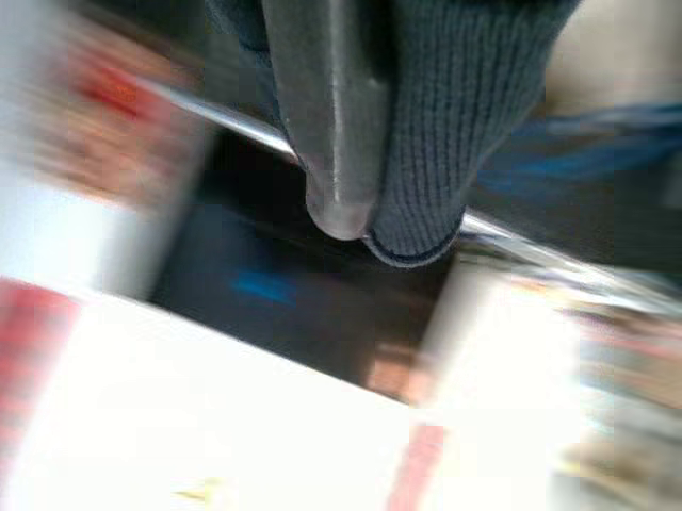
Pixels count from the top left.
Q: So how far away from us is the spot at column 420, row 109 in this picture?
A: Roughly 8.1 centimeters.
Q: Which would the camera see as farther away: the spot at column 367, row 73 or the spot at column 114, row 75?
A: The spot at column 114, row 75, it's more distant.
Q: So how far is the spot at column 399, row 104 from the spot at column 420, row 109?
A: Somewhere around 0.5 centimeters.
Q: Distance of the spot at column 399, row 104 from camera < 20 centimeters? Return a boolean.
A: True
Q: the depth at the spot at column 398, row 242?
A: That's 8.7 centimeters.
